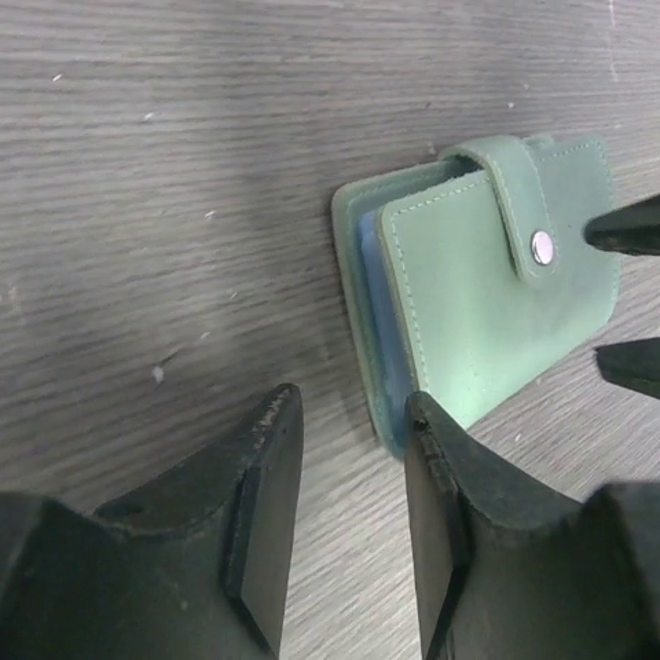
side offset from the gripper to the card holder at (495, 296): Right 4 centimeters
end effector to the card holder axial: 3 centimeters
